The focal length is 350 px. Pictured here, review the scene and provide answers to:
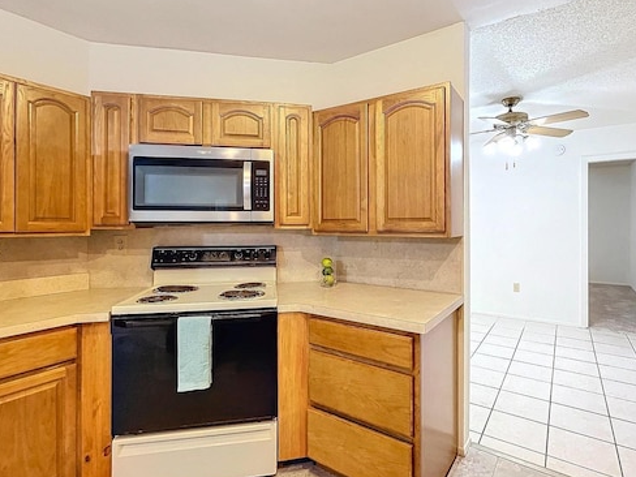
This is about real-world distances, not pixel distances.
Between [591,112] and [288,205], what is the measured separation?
3.39 metres

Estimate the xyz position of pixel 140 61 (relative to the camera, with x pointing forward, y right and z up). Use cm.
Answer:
(234, -115, 116)

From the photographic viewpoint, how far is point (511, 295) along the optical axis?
15.1ft

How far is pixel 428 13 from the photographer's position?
1.80 metres

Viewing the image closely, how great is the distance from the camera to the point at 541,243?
169 inches

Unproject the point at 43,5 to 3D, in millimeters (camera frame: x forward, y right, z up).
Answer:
(1927, -1451, 1246)

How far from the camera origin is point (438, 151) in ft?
5.60

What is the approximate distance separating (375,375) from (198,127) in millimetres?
1743

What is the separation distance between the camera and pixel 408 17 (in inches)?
72.8

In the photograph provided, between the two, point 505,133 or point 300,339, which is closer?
point 300,339

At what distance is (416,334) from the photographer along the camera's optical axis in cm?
149

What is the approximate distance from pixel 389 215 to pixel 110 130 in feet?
5.59

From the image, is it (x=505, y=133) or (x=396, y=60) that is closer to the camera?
(x=396, y=60)

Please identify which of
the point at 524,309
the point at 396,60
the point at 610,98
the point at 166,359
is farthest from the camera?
the point at 524,309

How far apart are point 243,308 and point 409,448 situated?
1.00 m

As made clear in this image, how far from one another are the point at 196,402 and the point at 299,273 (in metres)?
1.03

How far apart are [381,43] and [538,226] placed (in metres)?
3.44

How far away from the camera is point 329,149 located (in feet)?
7.11

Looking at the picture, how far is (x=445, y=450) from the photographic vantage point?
5.99 feet

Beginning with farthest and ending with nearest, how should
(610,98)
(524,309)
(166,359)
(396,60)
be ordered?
(524,309) → (610,98) → (396,60) → (166,359)

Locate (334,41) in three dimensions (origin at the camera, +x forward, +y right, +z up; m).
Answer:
(2.16, 0.11, 1.27)

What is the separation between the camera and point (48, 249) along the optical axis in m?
2.29

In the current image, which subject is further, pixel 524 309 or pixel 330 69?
pixel 524 309
